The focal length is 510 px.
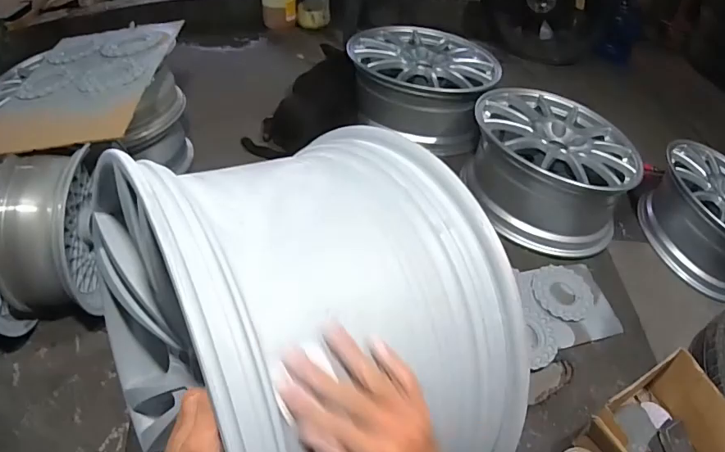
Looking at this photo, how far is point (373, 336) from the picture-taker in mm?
405

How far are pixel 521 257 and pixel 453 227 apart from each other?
33.04 inches

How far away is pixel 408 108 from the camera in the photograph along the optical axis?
1500 millimetres

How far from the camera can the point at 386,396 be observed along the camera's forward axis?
0.359 metres

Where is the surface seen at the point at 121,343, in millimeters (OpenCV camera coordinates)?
(-365, 166, 688)

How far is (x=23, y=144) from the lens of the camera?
86.2 cm

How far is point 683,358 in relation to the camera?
91.5 cm

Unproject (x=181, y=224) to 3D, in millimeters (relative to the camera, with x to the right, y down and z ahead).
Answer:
(-133, -5, 359)

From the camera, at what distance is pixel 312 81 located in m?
1.751

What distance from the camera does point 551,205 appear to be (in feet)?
4.238

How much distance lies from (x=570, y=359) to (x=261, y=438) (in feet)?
3.123

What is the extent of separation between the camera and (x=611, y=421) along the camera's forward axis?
31.54 inches

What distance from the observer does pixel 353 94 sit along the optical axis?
1.698 metres

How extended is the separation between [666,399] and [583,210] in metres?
0.578

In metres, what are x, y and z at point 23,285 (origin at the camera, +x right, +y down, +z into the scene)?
(-0.703, 0.088, 0.876)
